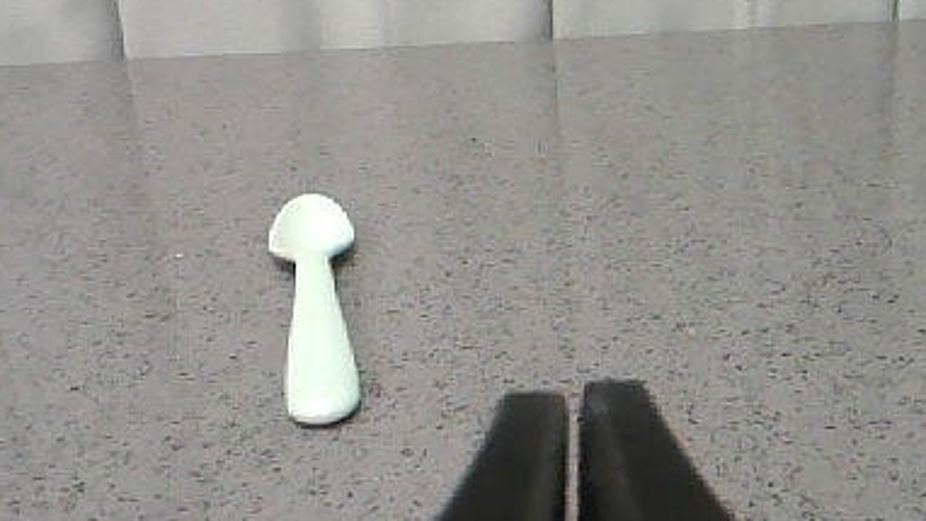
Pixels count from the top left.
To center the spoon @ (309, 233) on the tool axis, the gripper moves 9cm left and 12cm down.
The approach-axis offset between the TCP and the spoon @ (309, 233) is 32cm.
